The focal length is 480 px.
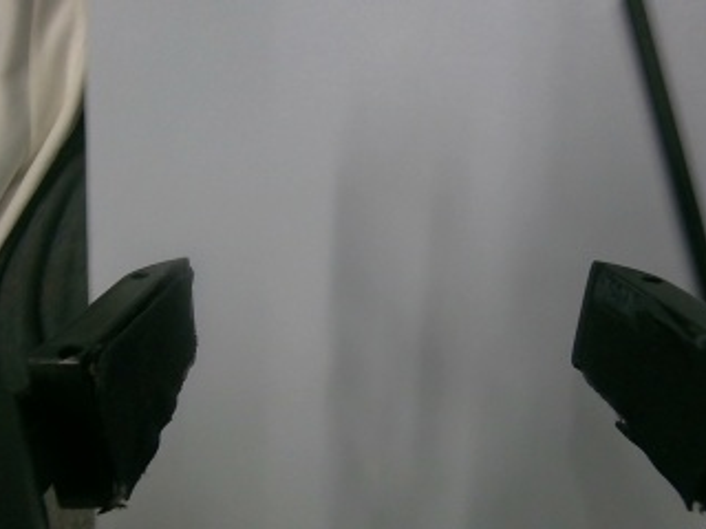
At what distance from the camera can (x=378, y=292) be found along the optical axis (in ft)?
0.531

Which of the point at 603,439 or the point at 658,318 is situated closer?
the point at 658,318

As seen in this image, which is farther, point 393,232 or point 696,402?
point 393,232

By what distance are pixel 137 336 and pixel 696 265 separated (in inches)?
6.33

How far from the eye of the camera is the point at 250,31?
0.161 metres

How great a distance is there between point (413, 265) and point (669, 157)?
8.5cm

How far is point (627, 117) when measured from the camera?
5.96 inches

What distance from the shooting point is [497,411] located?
6.29 inches

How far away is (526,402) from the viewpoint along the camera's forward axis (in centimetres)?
15.9

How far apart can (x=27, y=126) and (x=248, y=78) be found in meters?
0.119

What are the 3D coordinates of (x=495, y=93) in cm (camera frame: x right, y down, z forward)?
(4.5, -5.5, 15.5)

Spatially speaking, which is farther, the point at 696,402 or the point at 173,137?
the point at 173,137

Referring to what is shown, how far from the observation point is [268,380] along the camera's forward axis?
0.548 feet

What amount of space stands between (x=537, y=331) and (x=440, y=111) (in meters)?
0.078

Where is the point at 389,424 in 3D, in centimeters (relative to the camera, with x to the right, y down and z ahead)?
(1.2, 5.5, 16.3)

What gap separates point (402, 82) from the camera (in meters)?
0.158

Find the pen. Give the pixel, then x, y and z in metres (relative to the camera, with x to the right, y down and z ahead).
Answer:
(676, 155), at (0.100, -0.034, 0.151)

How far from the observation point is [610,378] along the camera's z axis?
0.086 meters
